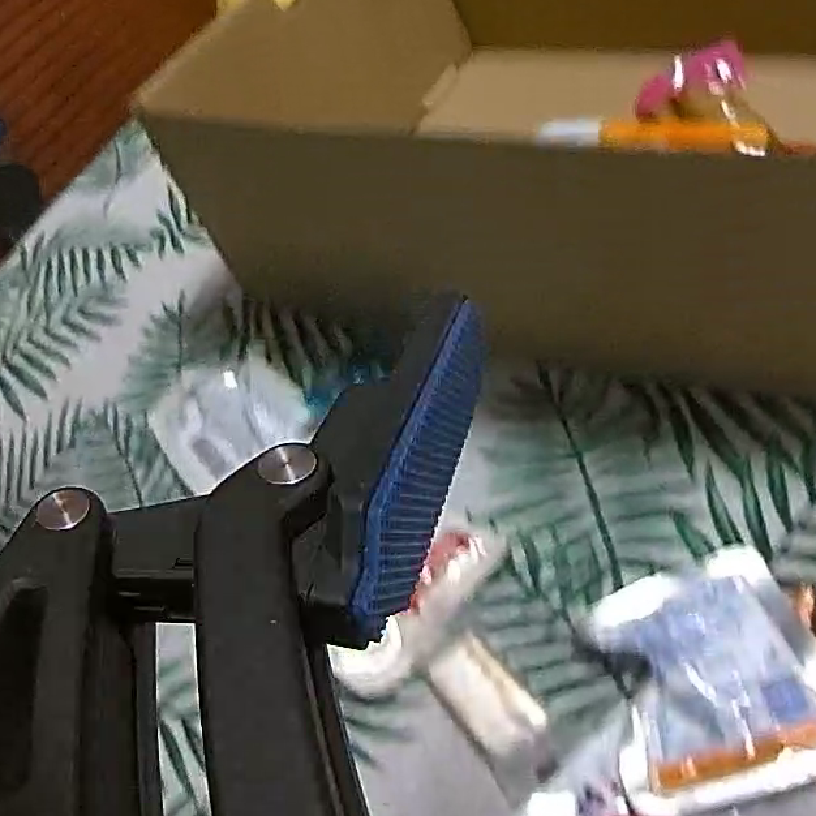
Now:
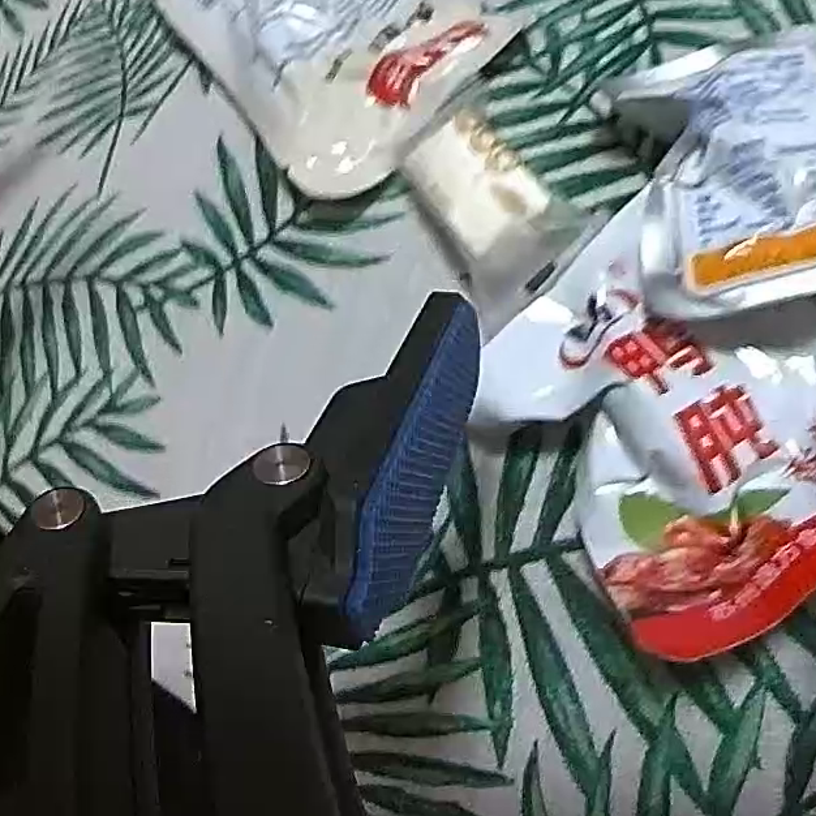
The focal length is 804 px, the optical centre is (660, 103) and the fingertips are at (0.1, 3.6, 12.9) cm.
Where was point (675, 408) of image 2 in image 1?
out of view
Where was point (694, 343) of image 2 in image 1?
out of view
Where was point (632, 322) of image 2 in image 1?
[617, 807]
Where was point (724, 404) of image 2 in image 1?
out of view
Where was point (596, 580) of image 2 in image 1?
out of view
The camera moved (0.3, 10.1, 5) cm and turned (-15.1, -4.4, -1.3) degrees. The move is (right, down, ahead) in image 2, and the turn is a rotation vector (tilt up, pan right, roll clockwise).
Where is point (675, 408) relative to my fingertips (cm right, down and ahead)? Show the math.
Same point in image 1: out of view, so can't triangulate
Estimated depth ≈ 13.1 cm
Right of the camera ≈ 0.3 cm
Down from the camera ≈ 5.2 cm
Offset = (right, down, depth) - fingertips = (0.3, 5.2, 13.1) - (0.1, 3.6, 12.9) = (0.2, 1.6, 0.2) cm
Is that point where the fingertips would close? maybe
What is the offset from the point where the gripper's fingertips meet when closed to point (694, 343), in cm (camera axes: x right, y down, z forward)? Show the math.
Same point in image 1: out of view, so can't triangulate
Estimated depth ≈ 13.9 cm
Right of the camera ≈ 0.6 cm
Down from the camera ≈ 4.3 cm
Offset = (right, down, depth) - fingertips = (0.6, 4.3, 13.9) - (0.1, 3.6, 12.9) = (0.5, 0.7, 1.0) cm
Is that point where the fingertips would close? maybe
